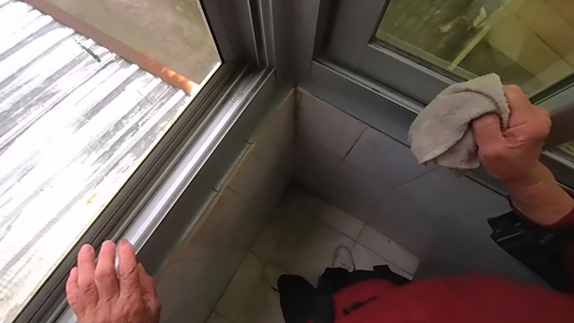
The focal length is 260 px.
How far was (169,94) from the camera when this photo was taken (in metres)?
2.196

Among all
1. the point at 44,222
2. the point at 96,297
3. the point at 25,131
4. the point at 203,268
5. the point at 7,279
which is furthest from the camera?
the point at 25,131

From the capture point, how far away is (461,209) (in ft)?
2.563

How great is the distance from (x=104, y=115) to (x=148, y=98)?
35.9 cm

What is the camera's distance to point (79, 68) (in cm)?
213.6

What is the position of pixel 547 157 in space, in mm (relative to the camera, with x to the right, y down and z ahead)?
(383, -6, 385)

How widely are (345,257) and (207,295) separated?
0.660 m

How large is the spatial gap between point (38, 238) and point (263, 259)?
64.17 inches

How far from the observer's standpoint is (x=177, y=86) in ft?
7.179

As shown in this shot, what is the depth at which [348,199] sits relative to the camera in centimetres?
129.9

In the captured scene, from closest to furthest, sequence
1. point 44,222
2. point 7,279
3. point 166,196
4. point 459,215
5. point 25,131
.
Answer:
point 166,196, point 459,215, point 7,279, point 44,222, point 25,131

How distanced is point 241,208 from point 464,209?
0.870m

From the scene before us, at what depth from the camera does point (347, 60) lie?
0.497m

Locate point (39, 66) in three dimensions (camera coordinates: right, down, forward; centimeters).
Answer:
(-191.6, -73.4, 203.0)

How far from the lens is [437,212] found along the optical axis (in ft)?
2.782

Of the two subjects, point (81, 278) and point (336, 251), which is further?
point (336, 251)

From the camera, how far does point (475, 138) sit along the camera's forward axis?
0.962 feet

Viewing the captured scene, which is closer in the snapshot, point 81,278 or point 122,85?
point 81,278

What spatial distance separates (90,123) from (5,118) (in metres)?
0.560

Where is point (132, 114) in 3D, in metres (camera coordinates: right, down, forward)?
(-1.218, -0.367, 2.064)

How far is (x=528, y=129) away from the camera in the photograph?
0.264 metres

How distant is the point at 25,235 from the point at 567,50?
8.500ft

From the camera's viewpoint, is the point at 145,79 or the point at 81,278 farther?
the point at 145,79
